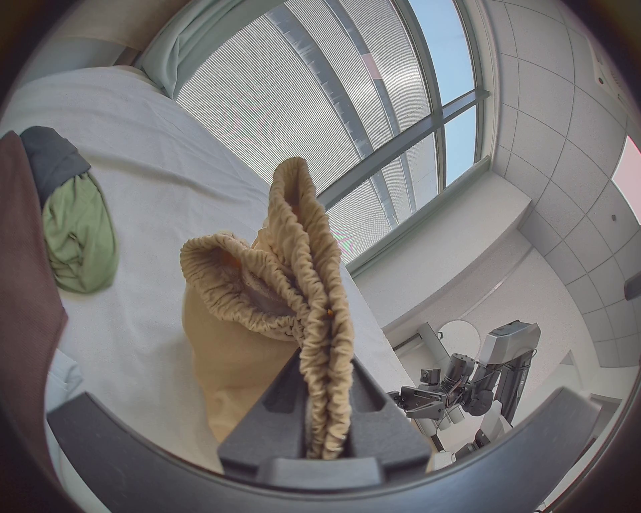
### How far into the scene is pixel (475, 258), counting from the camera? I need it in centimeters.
Around 159 cm

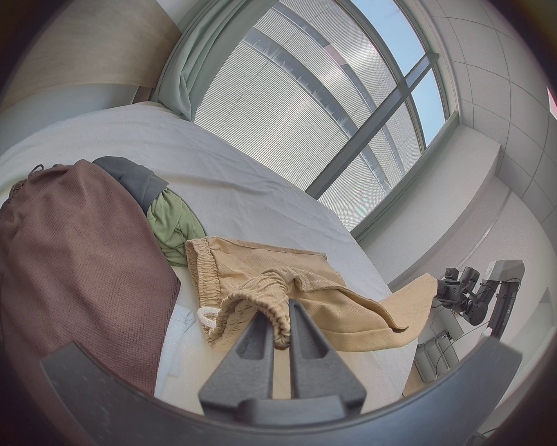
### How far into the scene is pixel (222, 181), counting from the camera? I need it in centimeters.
Around 45 cm

